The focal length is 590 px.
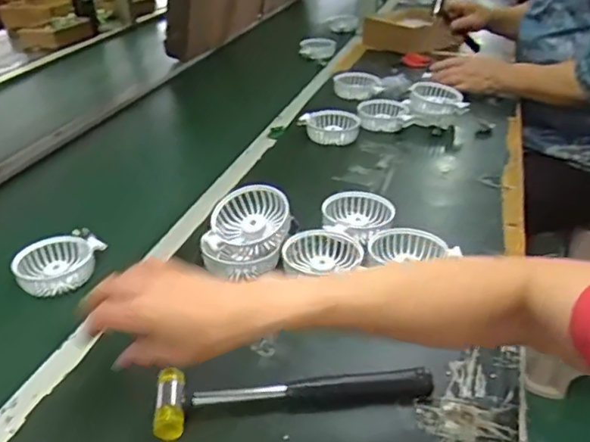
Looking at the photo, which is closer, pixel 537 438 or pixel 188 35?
pixel 537 438

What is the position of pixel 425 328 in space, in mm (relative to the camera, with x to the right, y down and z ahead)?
(96, 80, 435)

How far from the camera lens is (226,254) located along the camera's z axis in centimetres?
64.5

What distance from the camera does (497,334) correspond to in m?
0.430

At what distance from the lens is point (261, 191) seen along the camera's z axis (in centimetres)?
69.7

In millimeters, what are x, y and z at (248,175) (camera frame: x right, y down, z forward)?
(-75, -74, 955)

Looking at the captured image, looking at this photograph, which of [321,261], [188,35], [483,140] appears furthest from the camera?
[188,35]

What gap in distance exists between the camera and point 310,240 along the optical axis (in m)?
0.726

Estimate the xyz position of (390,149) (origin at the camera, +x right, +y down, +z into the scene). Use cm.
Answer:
(15.8, -11.8, 97.2)

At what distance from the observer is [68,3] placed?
186.0cm

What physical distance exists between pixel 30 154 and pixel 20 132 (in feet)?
2.910

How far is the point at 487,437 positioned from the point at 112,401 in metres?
0.328

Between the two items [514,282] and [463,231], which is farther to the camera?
[463,231]

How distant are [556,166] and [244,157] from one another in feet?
2.199

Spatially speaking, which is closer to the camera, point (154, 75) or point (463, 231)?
point (463, 231)

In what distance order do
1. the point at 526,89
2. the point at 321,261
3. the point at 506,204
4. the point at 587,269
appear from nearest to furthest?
1. the point at 587,269
2. the point at 321,261
3. the point at 506,204
4. the point at 526,89

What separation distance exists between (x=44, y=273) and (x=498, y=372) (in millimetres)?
520

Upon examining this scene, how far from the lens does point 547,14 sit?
1.257 metres

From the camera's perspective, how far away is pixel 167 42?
1493 mm

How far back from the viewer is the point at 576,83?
3.514 feet

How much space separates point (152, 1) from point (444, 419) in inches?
81.26

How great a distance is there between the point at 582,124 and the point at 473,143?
280 mm

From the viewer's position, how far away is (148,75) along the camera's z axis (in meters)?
1.892
